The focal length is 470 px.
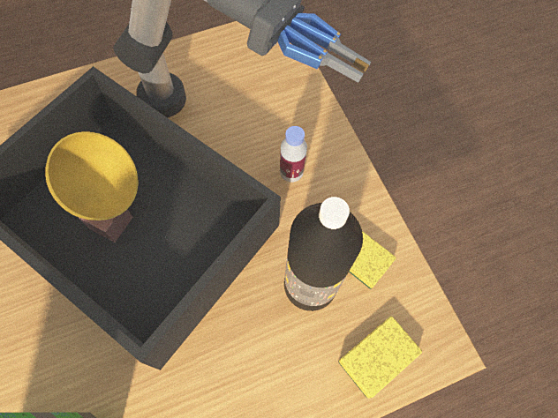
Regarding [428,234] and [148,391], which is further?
[428,234]

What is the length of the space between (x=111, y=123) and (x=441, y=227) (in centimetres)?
109.2

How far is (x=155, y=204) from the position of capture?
2.700 ft

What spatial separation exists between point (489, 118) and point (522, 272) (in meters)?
0.580

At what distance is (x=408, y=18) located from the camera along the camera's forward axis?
1.897 meters

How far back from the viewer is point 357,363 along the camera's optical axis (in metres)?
0.698

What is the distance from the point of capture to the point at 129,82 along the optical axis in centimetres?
93.0

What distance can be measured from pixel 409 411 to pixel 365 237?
2.539 ft

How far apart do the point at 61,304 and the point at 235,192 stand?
0.332 m

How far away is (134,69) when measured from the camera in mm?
782

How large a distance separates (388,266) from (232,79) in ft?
1.570

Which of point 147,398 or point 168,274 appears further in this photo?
point 168,274

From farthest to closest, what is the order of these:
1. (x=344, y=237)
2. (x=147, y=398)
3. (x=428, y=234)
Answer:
(x=428, y=234)
(x=147, y=398)
(x=344, y=237)

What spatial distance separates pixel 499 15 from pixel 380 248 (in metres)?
1.601

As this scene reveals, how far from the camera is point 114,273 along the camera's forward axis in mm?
772

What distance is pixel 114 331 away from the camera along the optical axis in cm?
62.1

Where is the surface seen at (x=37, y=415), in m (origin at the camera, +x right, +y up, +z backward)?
(-0.270, -0.231, -0.523)

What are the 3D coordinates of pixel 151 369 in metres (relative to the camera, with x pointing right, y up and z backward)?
(-0.195, -0.246, -0.716)

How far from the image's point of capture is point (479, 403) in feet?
4.344

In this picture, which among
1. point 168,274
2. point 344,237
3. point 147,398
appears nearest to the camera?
point 344,237

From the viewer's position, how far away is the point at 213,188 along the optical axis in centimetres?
83.8

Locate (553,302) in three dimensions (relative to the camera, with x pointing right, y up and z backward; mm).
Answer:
(844, -287, -1444)

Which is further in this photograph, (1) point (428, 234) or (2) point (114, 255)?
(1) point (428, 234)
